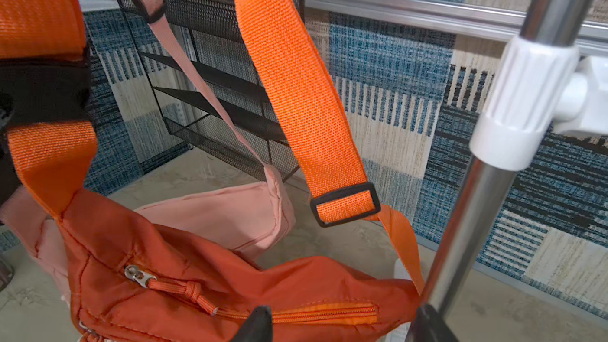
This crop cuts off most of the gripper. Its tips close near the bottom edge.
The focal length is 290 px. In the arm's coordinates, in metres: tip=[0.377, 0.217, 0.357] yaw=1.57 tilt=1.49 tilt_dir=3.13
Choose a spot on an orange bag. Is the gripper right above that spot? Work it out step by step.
Orange bag: pixel (164, 291)
Spot straight below the gripper: below the picture
Gap right in the picture ≈ -0.134 m
Gap up in the picture ≈ 0.088 m
Picture right, in the arm's axes = (cos(yaw), sin(yaw)) = (cos(1.57), sin(1.57)) = (0.001, 1.000)
Picture up, in the arm's axes = (-sin(yaw), cos(yaw)) = (-1.000, 0.001)
Move = gap right · picture right + gap up · picture up = -0.134 · (0.001, 1.000) + 0.088 · (-1.000, 0.001) = (-0.088, -0.134) m
Target = tip + move = (0.377, 0.217) + (-0.088, -0.134) = (0.289, 0.083) m
Length of the move = √((-0.088)² + (-0.134)²) = 0.160 m
Lined up (within 0.02 m)? 0.160 ≥ 0.02, so no
